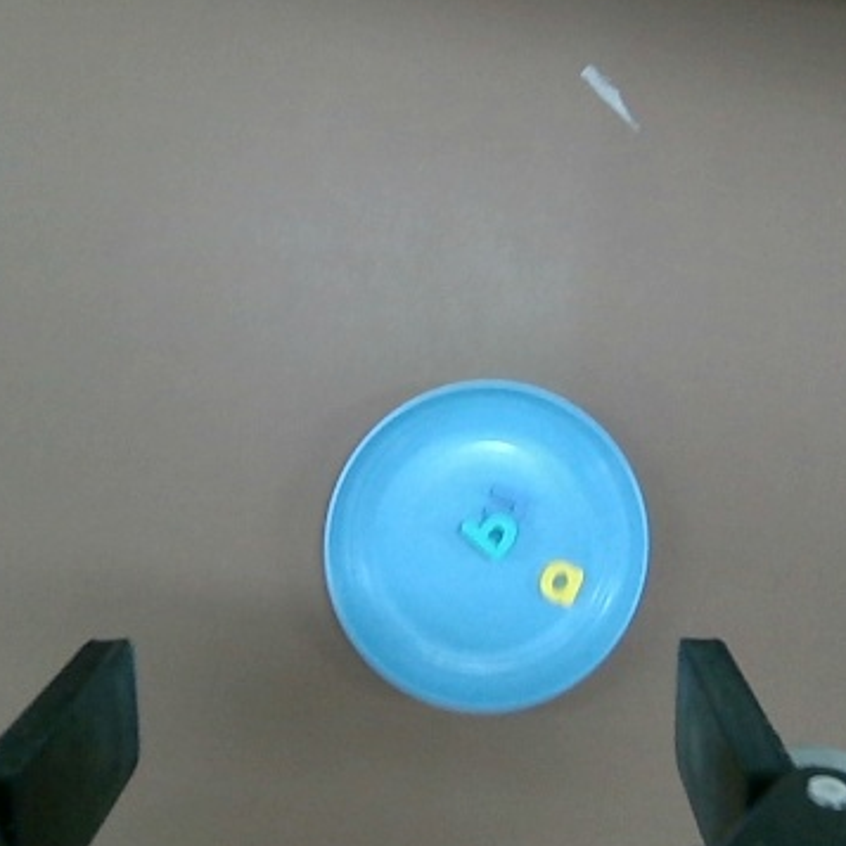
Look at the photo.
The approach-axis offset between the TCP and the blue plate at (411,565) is 399 millimeters.
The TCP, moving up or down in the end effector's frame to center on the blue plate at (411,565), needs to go 130 millimeters down.
